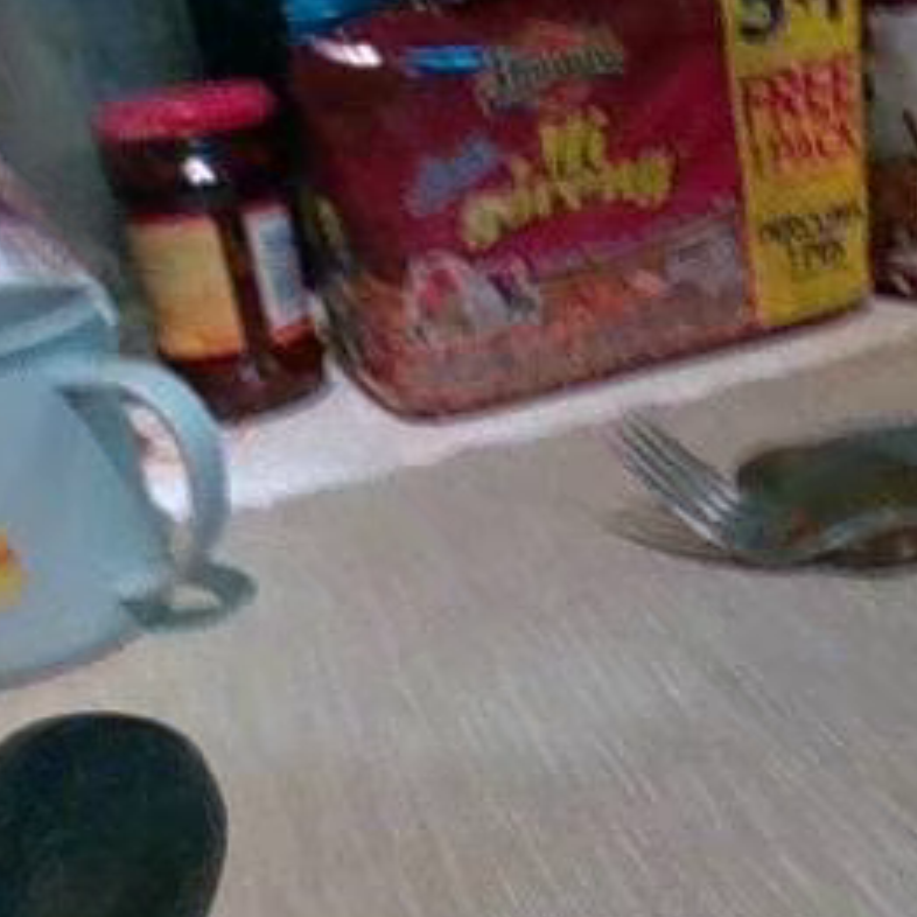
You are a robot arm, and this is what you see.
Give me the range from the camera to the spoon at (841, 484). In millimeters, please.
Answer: Its depth is about 340 millimeters.
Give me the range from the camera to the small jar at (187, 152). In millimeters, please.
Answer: Its depth is about 467 millimeters.
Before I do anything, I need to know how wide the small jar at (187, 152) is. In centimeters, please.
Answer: 5.6 centimeters wide.
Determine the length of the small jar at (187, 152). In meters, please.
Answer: I'd put the small jar at (187, 152) at 0.110 meters.
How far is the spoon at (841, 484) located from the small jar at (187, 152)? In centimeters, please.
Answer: Estimated: 25.7 centimeters.
